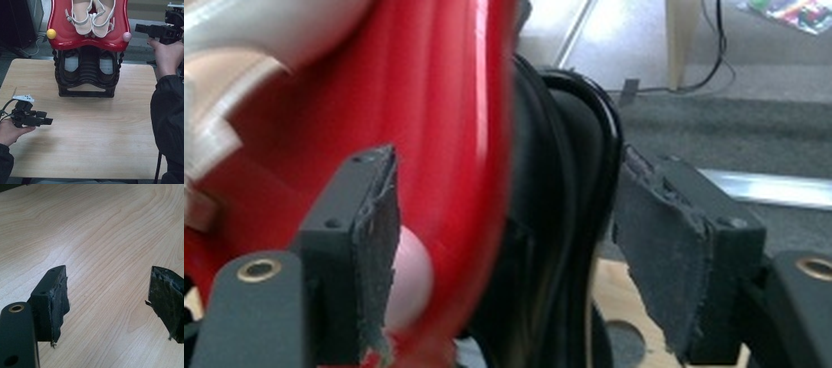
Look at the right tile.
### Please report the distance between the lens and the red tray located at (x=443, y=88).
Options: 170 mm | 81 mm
170 mm

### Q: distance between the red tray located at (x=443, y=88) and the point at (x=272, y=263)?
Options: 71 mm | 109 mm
109 mm

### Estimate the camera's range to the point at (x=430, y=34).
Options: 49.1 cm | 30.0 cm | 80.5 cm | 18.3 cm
18.3 cm

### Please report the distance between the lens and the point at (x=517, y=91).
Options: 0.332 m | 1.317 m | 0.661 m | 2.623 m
0.332 m

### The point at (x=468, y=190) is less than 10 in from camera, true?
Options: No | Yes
Yes

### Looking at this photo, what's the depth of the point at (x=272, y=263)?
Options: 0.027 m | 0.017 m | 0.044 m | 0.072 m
0.072 m

